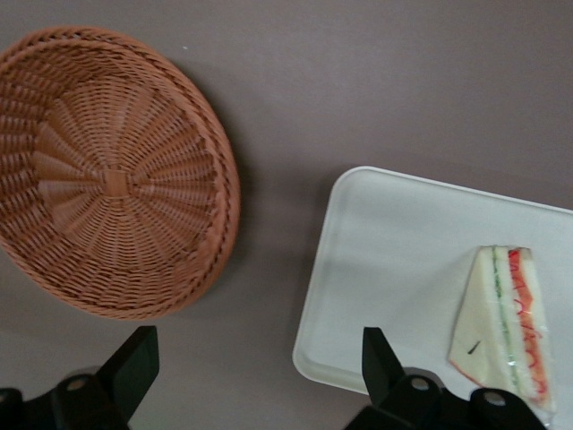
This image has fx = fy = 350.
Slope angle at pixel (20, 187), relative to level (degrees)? 58°
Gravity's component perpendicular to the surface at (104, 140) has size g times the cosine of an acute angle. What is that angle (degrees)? 2°
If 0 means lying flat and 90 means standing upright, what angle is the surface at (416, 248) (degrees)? 0°
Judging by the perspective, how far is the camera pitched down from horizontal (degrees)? 72°
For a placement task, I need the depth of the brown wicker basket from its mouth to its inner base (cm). 4.6 centimetres
